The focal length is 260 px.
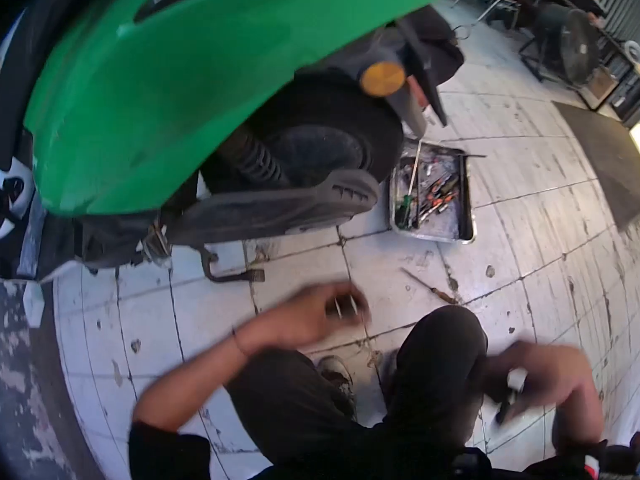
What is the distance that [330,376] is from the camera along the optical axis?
1.953 ft

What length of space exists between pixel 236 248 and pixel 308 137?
1.527 ft

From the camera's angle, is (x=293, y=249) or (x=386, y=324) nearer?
(x=386, y=324)

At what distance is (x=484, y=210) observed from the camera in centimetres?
77.6

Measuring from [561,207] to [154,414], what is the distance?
1.50m

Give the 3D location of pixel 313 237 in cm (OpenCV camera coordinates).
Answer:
(-1.9, -0.7, 78.0)

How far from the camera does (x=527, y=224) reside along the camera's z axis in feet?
2.49

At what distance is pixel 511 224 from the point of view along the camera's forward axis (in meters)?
0.76

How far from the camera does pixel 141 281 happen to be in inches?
30.16

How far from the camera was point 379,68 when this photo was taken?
0.25 metres

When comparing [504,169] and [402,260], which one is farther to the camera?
[504,169]

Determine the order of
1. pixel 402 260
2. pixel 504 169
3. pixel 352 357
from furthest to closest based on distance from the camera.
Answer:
pixel 504 169 > pixel 402 260 > pixel 352 357

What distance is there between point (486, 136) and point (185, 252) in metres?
1.29

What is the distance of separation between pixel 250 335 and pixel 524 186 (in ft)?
3.67

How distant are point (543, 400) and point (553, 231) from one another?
3.310 feet

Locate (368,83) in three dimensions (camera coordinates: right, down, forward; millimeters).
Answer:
(53, -184, 257)

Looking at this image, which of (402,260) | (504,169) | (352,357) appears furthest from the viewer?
(504,169)

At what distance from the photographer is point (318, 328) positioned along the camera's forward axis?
262 mm

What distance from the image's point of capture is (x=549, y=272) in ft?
2.28

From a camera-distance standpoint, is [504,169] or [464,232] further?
[504,169]

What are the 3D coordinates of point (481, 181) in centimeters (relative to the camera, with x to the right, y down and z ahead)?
(59.7, -22.6, 80.7)

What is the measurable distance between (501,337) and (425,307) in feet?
1.01

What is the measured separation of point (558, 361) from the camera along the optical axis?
132mm
